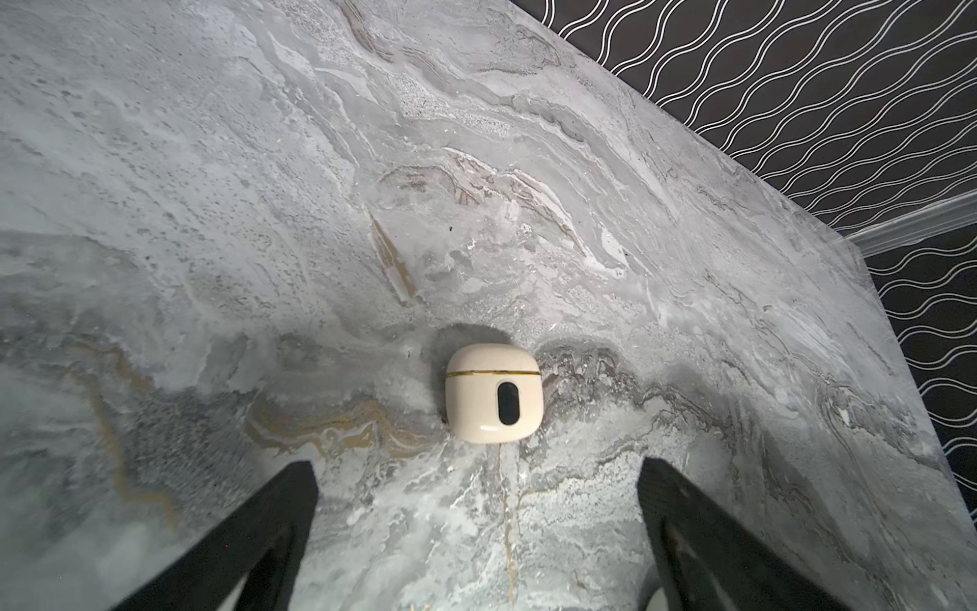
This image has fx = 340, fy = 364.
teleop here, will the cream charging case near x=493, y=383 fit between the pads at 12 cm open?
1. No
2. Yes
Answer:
2
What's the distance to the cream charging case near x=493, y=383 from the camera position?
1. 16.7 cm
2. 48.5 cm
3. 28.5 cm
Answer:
1
